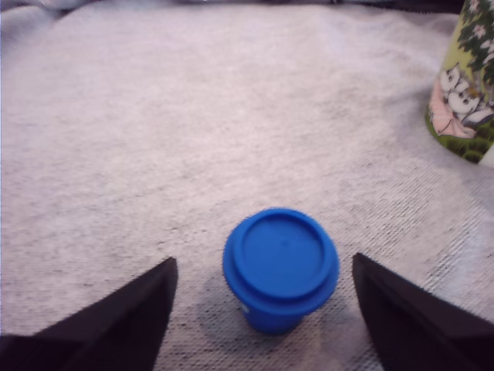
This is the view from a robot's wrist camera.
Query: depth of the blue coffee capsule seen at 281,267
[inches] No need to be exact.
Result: Estimated at 4 inches.
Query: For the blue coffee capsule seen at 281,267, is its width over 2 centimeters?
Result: yes
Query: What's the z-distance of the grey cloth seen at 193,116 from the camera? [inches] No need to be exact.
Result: Maybe 8 inches.
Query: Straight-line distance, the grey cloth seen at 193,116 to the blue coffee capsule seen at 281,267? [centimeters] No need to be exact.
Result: Roughly 13 centimeters in a straight line.
